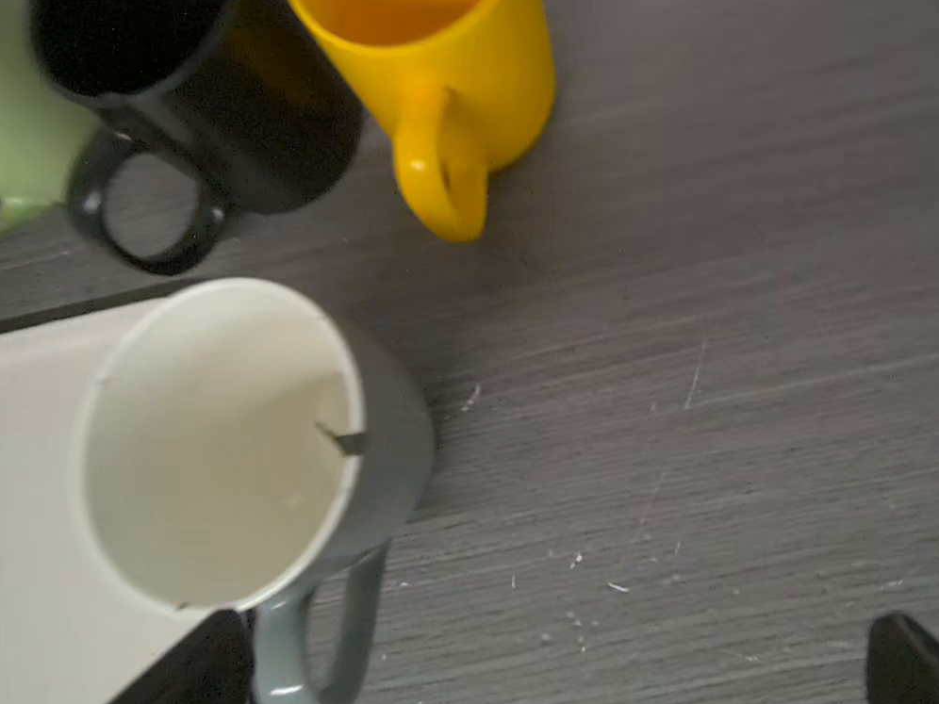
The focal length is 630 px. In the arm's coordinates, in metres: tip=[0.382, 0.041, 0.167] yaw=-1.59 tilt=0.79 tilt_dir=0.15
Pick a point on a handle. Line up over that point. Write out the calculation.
Handle: at (297, 703)
Where the gripper would land: (627, 553)
Gap right in the image ≈ -0.080 m
Gap up in the image ≈ -0.028 m
Image right, in the arm's axes = (cos(yaw), sin(yaw)) = (cos(-1.59), sin(-1.59)) = (-0.019, -1.000)
Image up, in the arm's axes = (-sin(yaw), cos(yaw)) = (1.000, -0.019)
Move = gap right × image right + gap up × image up = -0.080 × (-0.019, -1.000) + (-0.028) × (1.000, -0.019) = (-0.026, 0.081) m
New position = tip + move = (0.382, 0.041) + (-0.026, 0.081) = (0.356, 0.122) m
Length of the move = √((-0.026)² + 0.081²) = 0.085 m
Lined up to begin with (within 0.02 m)? 0.085 ≥ 0.02, so no
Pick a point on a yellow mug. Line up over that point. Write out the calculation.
Yellow mug: at (429, 43)
Where the gripper would land: (627, 553)
Gap right in the image ≈ -0.049 m
Gap up in the image ≈ 0.146 m
Image right, in the arm's axes = (cos(yaw), sin(yaw)) = (cos(-1.59), sin(-1.59)) = (-0.019, -1.000)
Image up, in the arm's axes = (-sin(yaw), cos(yaw)) = (1.000, -0.019)
Move = gap right × image right + gap up × image up = -0.049 × (-0.019, -1.000) + 0.146 × (1.000, -0.019) = (0.147, 0.046) m
New position = tip + move = (0.382, 0.041) + (0.147, 0.046) = (0.529, 0.087) m
Length of the move = √(0.147² + 0.046²) = 0.154 m
Lined up to begin with (within 0.02 m)? 0.154 ≥ 0.02, so no
